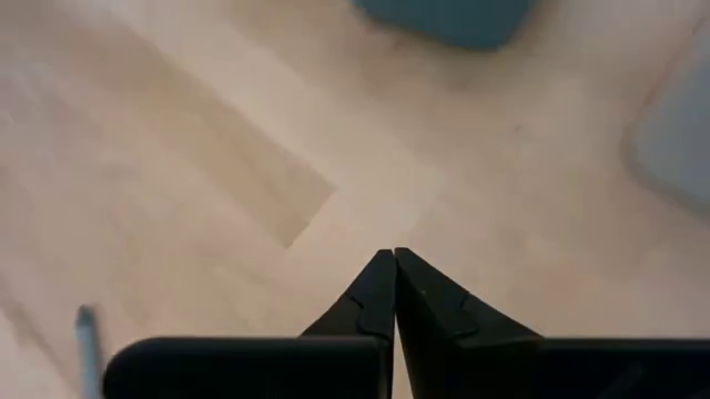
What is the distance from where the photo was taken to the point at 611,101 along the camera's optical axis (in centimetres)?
20.9

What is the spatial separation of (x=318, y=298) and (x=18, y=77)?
1.009 feet

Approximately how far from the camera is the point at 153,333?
213mm

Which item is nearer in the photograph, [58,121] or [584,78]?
[584,78]

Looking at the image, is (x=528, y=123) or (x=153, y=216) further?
(x=153, y=216)

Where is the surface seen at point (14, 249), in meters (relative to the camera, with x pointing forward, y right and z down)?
(0.244, -0.234, 0.033)

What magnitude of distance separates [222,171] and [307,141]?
60 millimetres

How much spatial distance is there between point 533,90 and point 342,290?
167 millimetres

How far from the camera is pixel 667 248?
18.4 centimetres

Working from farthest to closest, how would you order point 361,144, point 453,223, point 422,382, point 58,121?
point 58,121
point 361,144
point 453,223
point 422,382

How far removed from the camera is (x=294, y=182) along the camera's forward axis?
0.741 feet

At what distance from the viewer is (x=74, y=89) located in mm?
275

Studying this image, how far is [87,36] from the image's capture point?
0.29 m

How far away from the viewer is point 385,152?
0.730ft

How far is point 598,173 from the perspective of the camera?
0.654 feet

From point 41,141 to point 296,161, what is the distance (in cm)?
20.2

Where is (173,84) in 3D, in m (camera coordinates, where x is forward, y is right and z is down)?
(0.262, -0.134, -0.086)
